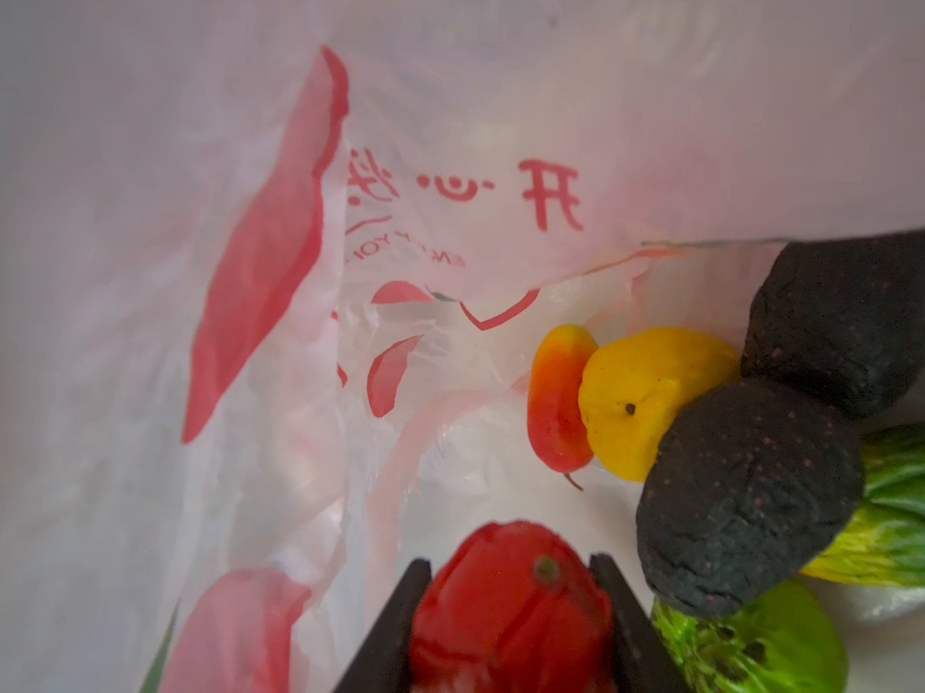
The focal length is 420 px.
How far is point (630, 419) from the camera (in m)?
0.193
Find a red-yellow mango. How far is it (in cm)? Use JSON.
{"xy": [505, 618], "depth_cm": 6.7}
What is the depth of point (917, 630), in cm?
15.6
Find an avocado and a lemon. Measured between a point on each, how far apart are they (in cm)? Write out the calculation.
Avocado: at (786, 435), depth ≈ 13.3 cm
Lemon: at (642, 398), depth ≈ 18.8 cm
Offset across the image ≈ 2.9 cm
Depth offset = 18.8 − 13.3 = 5.5 cm
Straight-line distance = √(offset across the image² + depth offset²) = √(2.9² + 5.5²) = 6.2 cm
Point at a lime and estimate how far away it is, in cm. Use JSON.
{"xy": [759, 644], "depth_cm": 15.3}
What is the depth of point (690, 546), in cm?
13.9
